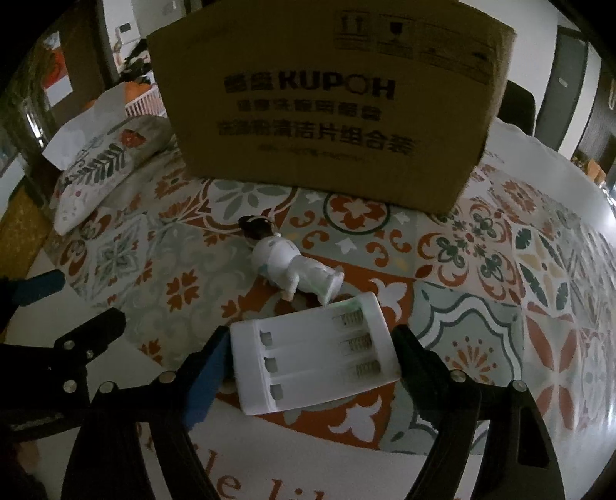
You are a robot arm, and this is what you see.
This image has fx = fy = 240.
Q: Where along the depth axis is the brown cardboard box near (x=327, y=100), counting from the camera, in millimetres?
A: 110 mm
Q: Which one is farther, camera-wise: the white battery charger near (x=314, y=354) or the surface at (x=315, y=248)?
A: the surface at (x=315, y=248)
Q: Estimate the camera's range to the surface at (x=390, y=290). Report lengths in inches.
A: 5.2 in
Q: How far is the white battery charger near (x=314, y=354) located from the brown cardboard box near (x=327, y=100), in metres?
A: 0.134 m
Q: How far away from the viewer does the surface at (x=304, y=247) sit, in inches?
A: 6.0 in
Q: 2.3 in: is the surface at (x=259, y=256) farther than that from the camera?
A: yep
